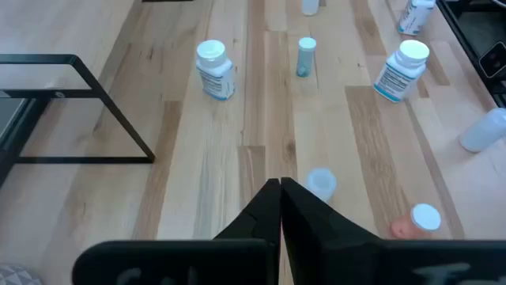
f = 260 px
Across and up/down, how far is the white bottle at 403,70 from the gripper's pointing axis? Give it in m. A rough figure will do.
The sideways and vertical offset from the gripper's axis to the white bottle at 403,70 is 0.20 meters to the right and 0.03 meters up.
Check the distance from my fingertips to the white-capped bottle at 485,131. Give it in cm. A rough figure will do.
roughly 36 centimeters
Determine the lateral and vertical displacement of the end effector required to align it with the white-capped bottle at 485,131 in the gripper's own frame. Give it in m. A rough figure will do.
Move the gripper 0.29 meters to the right and 0.04 meters down.
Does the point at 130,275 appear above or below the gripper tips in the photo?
The point at 130,275 appears below the gripper tips in the photo.
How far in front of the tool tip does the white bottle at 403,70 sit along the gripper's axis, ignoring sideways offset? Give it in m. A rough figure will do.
Looks like 0.27 meters.
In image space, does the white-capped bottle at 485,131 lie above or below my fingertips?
The white-capped bottle at 485,131 appears above the fingertips in the image.
